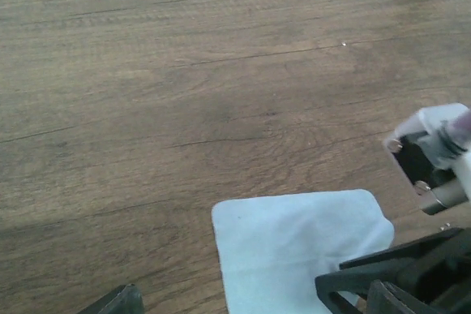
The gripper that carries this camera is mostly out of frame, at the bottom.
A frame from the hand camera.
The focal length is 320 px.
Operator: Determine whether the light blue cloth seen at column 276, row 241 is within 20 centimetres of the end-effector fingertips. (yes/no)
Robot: Yes.
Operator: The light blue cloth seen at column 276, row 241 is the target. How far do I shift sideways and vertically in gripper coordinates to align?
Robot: Right: 1.6 centimetres; down: 5.8 centimetres.
